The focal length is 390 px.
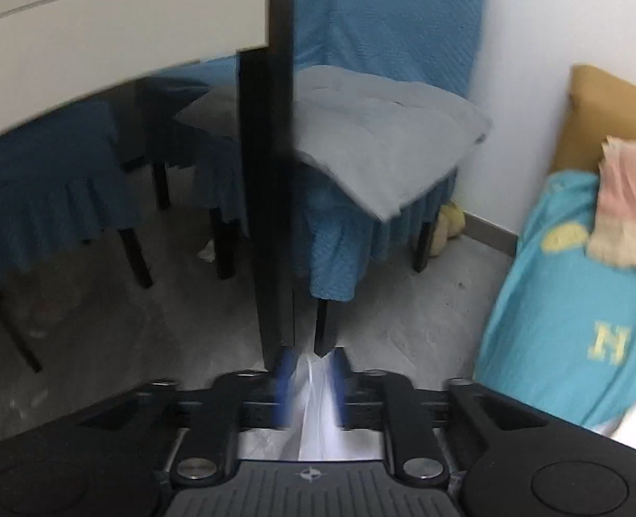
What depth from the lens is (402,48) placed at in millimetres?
663

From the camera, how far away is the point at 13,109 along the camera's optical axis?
0.17m

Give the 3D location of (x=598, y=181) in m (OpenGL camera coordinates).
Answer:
(0.450, 0.124, -0.488)

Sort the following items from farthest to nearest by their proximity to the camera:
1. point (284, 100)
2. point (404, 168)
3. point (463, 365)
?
point (463, 365) > point (404, 168) > point (284, 100)

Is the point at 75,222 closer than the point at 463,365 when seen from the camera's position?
Yes

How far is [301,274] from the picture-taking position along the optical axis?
1.956ft

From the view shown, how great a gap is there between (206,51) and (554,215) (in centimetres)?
47.9

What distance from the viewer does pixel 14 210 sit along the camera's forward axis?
0.49 meters

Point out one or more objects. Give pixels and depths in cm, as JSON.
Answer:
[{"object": "black leg", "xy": [271, 160], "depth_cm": 41.6}, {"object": "grey cushion", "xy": [386, 135], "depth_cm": 49.2}]

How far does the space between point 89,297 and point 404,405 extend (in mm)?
924

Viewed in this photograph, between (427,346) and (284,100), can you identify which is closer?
(284,100)

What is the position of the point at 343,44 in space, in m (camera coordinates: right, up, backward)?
(0.057, 0.463, -0.745)

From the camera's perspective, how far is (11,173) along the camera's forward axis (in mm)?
462

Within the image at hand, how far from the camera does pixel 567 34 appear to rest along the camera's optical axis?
0.59 metres

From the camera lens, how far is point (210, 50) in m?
0.28

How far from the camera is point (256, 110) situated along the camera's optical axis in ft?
1.24

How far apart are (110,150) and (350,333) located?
0.59 meters

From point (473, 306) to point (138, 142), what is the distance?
96.4cm
